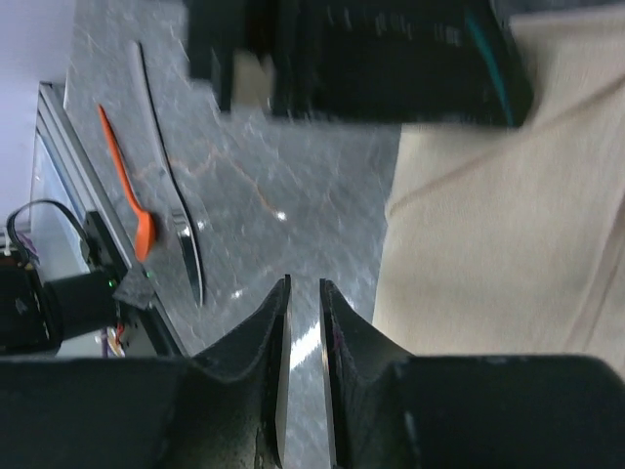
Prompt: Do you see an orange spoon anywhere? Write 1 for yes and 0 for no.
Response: 1

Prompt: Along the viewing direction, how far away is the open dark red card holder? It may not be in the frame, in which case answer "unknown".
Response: unknown

